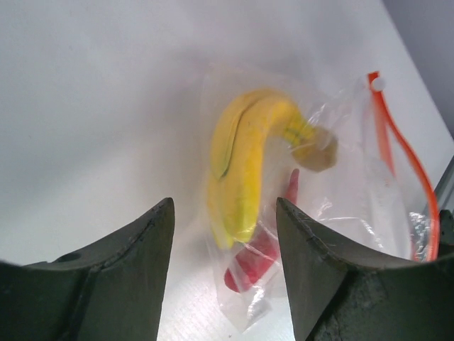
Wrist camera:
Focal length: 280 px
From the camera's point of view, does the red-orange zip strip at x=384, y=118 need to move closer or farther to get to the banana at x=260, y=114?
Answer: closer
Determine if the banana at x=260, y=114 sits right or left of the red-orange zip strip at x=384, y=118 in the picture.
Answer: left
